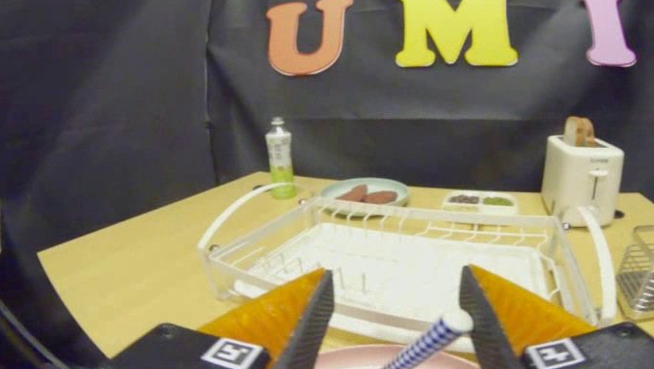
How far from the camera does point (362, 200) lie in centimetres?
67.3

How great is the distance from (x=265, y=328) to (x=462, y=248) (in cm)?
38.5

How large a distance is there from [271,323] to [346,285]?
27.2 cm

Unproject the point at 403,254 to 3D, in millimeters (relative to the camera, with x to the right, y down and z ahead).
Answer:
(104, 116, 423)

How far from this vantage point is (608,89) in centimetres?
53.8

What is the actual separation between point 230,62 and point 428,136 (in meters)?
0.693

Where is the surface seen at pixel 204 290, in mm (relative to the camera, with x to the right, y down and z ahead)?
(-165, 158, 359)

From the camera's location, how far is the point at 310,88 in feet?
2.954

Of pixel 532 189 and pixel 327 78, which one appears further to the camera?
pixel 327 78

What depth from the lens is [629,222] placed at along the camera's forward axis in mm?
377

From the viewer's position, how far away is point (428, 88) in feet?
2.550

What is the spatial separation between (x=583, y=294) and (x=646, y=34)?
3.022ft

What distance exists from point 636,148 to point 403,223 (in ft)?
2.390

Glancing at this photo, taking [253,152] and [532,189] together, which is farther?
[253,152]

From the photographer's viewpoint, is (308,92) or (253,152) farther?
(253,152)

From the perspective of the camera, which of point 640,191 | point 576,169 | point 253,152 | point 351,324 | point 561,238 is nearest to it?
point 351,324

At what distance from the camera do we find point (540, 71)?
62.4cm

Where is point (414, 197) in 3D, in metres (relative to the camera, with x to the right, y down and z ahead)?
(0.202, 0.037, 0.710)

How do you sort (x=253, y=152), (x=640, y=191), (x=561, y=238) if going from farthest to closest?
(x=253, y=152)
(x=640, y=191)
(x=561, y=238)

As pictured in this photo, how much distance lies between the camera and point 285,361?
8.1cm

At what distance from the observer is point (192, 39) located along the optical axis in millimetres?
875

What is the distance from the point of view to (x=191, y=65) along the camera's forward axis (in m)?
0.904

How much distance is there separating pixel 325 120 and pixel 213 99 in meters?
0.411
